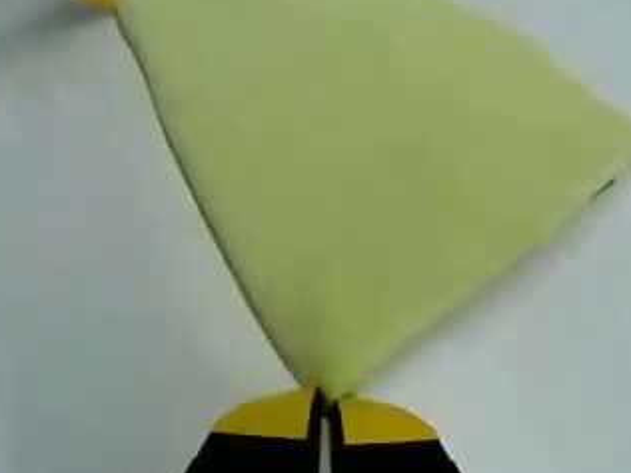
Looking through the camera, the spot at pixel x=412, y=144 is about 18.0 cm away.
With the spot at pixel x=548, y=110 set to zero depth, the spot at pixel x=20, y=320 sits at -4.1 cm.
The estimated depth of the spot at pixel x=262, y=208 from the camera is 16.8 cm.
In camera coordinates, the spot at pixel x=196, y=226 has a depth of 16.9 cm.
